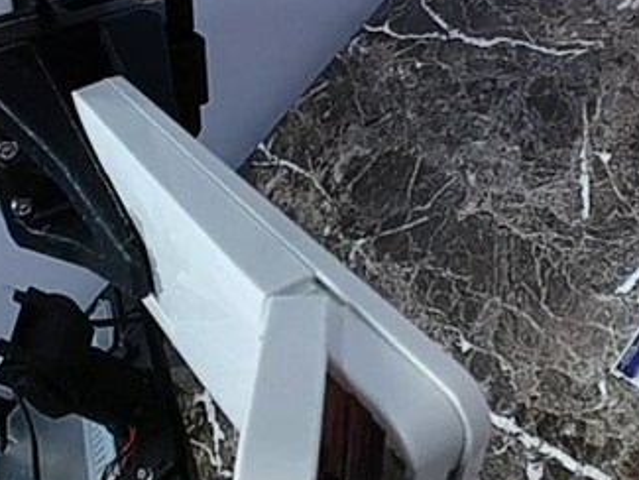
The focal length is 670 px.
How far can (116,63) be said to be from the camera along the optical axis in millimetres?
182

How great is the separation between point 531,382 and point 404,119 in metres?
0.262

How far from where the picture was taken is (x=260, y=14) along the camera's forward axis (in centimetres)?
65.4

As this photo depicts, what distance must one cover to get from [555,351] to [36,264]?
0.560 metres

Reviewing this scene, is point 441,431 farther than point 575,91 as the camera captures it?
No

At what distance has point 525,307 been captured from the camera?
37.1 cm

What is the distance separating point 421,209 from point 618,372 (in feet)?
0.654

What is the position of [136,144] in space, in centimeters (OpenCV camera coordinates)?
(-3.9, -2.0, 14.0)

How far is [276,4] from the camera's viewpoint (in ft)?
2.145

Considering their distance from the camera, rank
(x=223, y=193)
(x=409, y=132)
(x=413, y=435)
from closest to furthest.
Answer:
(x=413, y=435) < (x=223, y=193) < (x=409, y=132)

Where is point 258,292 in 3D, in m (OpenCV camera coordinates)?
(-0.009, 0.008, 0.103)

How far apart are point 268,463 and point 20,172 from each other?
5.37 inches

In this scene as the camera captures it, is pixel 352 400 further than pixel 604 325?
No

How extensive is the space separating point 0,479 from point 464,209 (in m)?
0.620

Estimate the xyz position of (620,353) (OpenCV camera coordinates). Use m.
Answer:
(0.152, 0.060, 0.318)

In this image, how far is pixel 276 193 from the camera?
612 millimetres

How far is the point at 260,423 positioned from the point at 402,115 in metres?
0.478

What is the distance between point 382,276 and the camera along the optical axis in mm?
466

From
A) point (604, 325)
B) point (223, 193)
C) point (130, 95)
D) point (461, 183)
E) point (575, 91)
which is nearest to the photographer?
point (223, 193)

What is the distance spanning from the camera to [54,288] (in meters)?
0.724

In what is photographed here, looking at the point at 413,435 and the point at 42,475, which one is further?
the point at 42,475

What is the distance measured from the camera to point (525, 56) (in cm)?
46.6

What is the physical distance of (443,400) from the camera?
86 millimetres
